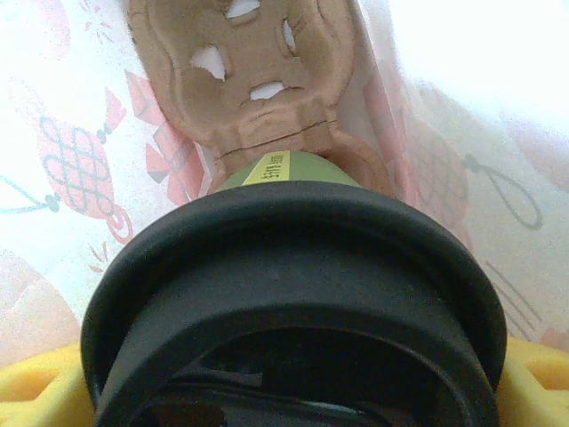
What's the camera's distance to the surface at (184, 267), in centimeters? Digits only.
6.0
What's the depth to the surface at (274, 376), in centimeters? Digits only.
6.3
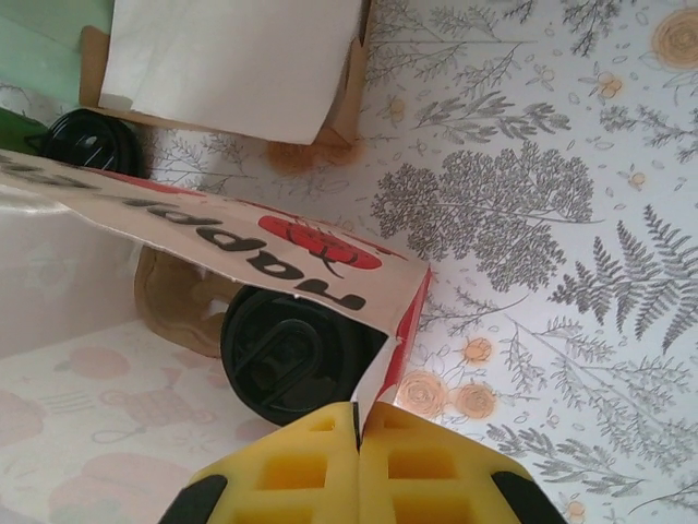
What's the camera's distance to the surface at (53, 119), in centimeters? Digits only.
39.5
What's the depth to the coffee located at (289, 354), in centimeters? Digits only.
22.2
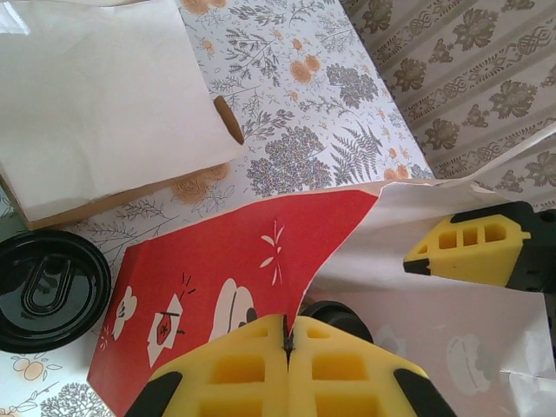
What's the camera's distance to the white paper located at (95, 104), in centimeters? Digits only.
29.6
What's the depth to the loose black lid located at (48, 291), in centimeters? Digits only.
26.5
